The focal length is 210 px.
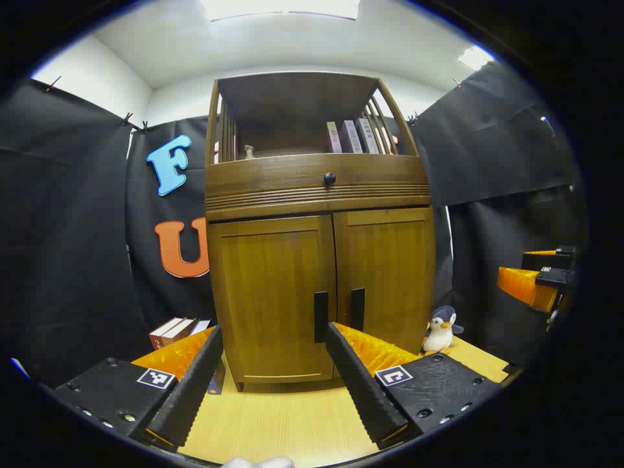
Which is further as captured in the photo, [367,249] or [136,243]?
[136,243]

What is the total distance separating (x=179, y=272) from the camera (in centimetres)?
79.1

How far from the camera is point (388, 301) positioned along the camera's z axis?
46.0 cm

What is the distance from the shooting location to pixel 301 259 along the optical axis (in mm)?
429

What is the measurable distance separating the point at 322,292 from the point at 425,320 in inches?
12.76

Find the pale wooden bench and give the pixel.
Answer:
(280, 423)

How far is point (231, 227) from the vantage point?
0.407 metres

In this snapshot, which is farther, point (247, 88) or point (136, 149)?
point (136, 149)

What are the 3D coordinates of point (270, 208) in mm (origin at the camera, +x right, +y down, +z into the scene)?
(-84, -59, 419)

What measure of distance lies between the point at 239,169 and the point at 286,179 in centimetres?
10.8

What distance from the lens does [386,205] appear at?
454 mm

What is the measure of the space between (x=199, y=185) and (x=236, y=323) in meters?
0.740

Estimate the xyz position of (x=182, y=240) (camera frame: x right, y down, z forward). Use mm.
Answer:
(-577, 34, 806)

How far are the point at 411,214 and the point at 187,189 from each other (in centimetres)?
90.9

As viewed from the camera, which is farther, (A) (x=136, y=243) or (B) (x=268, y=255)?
(A) (x=136, y=243)

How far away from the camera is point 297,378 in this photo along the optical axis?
17.03 inches

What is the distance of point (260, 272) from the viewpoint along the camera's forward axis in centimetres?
41.7

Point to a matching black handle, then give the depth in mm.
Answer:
[321, 316], 414 mm

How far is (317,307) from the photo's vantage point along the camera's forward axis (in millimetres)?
416
